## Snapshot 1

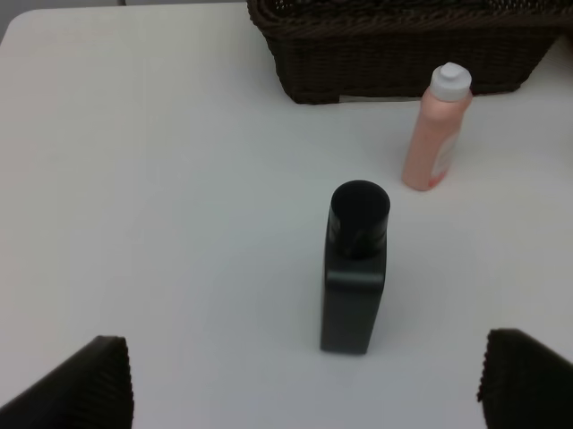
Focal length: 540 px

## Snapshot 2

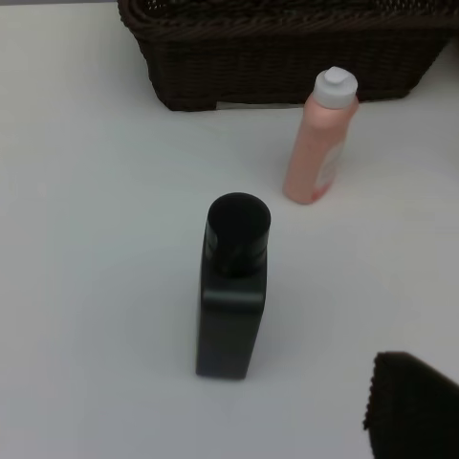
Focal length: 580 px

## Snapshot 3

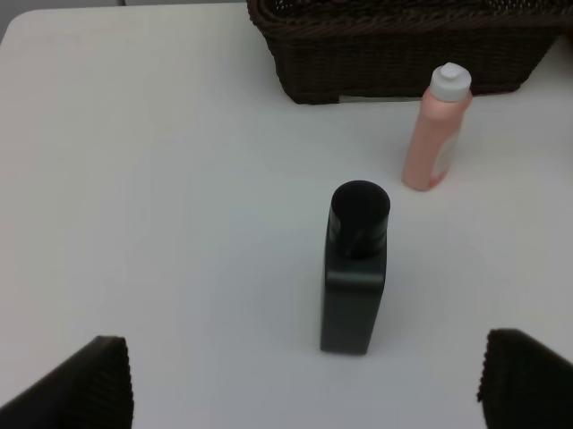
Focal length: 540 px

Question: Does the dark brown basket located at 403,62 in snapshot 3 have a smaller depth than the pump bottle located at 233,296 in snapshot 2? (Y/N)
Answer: N.

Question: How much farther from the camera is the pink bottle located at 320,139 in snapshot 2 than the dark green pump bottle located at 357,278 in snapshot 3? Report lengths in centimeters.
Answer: 11.0 cm.

